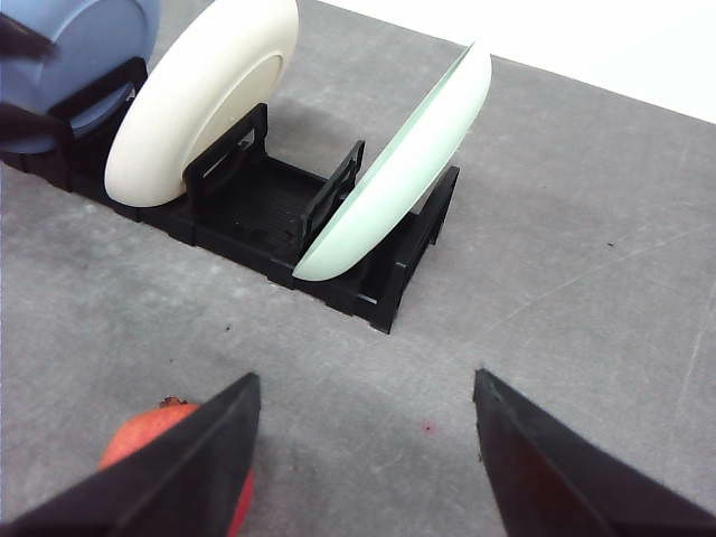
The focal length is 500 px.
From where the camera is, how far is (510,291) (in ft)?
1.389

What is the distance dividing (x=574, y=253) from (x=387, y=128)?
0.234m

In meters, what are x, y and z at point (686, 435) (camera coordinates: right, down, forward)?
(0.224, 0.119, 0.358)

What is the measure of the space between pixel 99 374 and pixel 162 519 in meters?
0.300

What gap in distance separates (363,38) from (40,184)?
427 millimetres

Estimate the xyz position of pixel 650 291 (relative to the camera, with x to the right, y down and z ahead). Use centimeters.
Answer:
(24.5, 2.1, 44.1)

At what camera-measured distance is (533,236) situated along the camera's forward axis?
46.9 cm

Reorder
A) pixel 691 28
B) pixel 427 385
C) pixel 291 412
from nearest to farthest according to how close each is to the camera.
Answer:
1. pixel 291 412
2. pixel 427 385
3. pixel 691 28

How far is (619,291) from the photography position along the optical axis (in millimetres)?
437

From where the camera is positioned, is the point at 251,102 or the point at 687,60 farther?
the point at 687,60

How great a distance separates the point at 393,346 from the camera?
1.234ft

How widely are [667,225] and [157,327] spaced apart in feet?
1.551

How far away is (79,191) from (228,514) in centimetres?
40.9

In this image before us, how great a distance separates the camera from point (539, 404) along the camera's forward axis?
360mm

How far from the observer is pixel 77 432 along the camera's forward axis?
1.015ft

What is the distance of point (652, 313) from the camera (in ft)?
1.396

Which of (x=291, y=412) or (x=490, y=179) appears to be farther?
(x=490, y=179)

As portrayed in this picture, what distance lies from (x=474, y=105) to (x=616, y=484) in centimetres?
24.3

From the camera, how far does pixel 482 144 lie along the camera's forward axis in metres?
0.551

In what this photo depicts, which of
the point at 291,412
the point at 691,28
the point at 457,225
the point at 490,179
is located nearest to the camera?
the point at 291,412

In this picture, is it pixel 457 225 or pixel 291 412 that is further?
pixel 457 225

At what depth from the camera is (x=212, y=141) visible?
373mm

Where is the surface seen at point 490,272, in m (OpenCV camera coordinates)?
(0.105, 0.005, 0.434)
